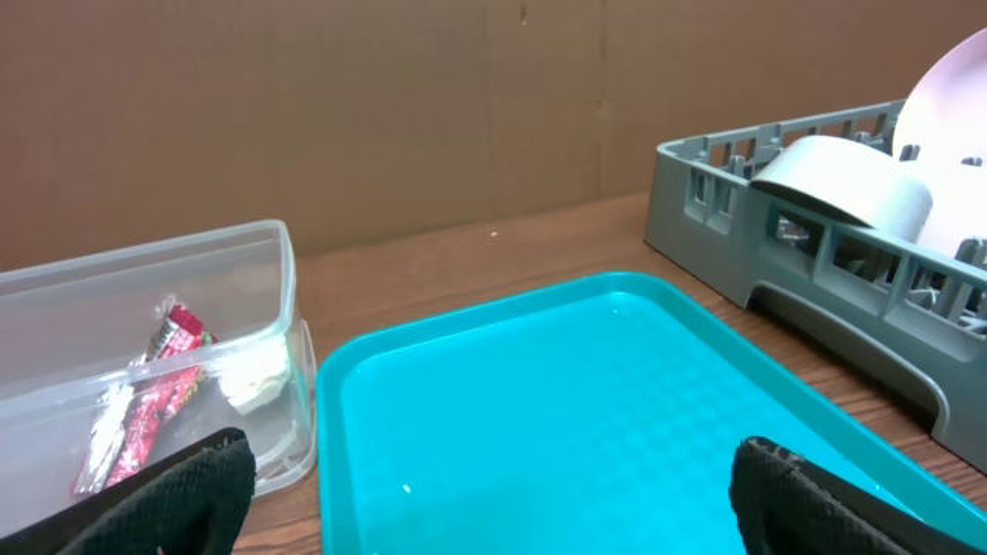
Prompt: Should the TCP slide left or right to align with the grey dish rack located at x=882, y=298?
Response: Confirmed: right.

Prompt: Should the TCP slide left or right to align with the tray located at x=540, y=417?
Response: Confirmed: right.

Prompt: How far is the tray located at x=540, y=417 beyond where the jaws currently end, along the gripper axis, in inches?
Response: Approx. 7.5 in.

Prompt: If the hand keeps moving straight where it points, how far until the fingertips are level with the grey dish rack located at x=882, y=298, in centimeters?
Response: About 20.9 cm, forward only.

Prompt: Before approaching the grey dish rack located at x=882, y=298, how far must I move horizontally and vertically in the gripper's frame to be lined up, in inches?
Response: Move the gripper 9.8 in right and 3.1 in down.

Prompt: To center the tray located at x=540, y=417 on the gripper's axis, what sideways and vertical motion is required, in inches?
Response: The sideways and vertical offset from the gripper's axis to the tray located at x=540, y=417 is 1.2 in right and 6.3 in down.

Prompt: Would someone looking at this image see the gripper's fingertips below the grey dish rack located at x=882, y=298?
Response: Yes.

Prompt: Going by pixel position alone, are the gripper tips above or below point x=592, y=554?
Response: The gripper tips appear above point x=592, y=554 in the picture.

